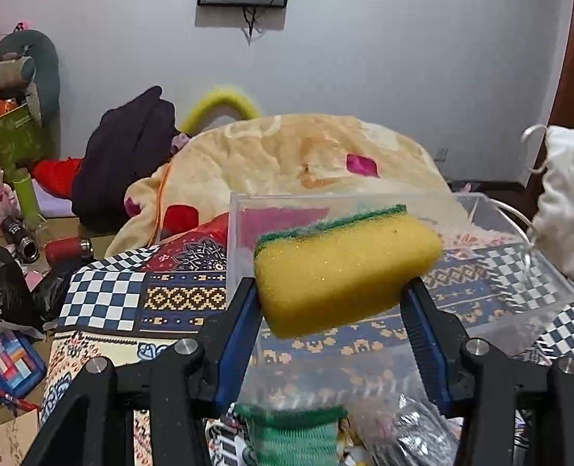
Depth-wise, how much farther is point (163, 160) than point (337, 306) in millimeters? 660 millimeters, approximately.
I'd like the distance from the camera to point (214, 32). Answer in millimeters. Roughly 1229 millimeters.
Of point (180, 250) and point (508, 324), which has the smaller depth? Point (508, 324) is nearer the lens.
How far apart are point (180, 250) and point (163, 160) in real space, point to point in millimeters? About 444 millimeters, straight-line.
please estimate depth for point (531, 203)
Answer in millimeters. That's 1865 millimeters.
I want to know how far point (409, 3) is from the camera. Answer in millimeters. About 1209 millimeters from the camera.
